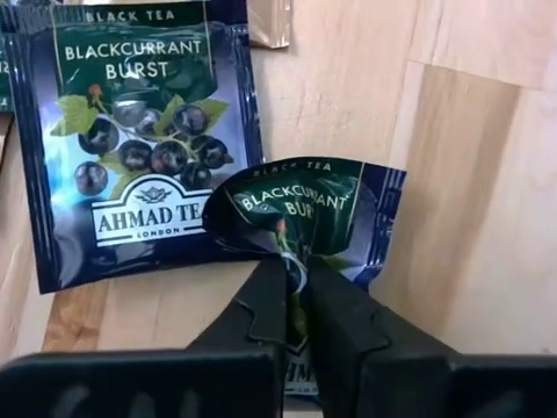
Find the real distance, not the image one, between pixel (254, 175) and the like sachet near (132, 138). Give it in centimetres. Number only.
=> 2.6
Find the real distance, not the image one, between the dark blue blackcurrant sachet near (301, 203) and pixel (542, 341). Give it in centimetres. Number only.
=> 6.0
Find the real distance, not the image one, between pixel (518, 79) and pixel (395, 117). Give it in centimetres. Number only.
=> 2.7
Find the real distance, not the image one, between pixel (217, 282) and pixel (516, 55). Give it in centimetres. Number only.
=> 7.8
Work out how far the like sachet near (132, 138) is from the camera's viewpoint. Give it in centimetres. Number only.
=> 7.5
